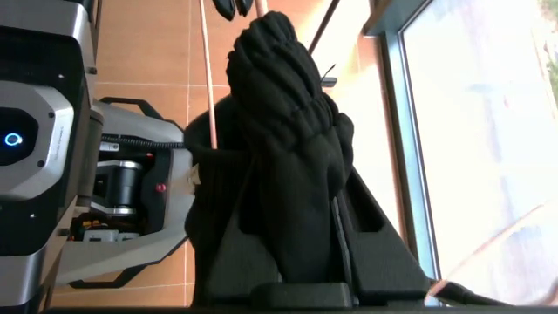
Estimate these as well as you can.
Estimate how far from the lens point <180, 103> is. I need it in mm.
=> approx. 1188 mm
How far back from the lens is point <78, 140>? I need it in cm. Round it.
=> approx. 37 cm
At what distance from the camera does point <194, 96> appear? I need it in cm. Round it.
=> approx. 120 cm
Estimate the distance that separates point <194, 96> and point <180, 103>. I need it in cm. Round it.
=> approx. 7 cm
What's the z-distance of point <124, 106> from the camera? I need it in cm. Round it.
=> approx. 97 cm
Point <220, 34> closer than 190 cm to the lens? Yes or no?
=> yes
